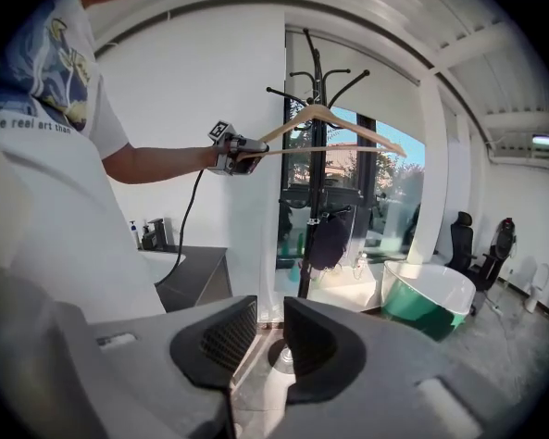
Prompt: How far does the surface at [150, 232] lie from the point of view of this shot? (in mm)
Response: Roughly 652 mm from the viewpoint.

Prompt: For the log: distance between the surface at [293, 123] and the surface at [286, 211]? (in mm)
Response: roughly 816 mm

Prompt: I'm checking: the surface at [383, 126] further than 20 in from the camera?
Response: yes

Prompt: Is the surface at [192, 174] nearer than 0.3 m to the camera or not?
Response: no

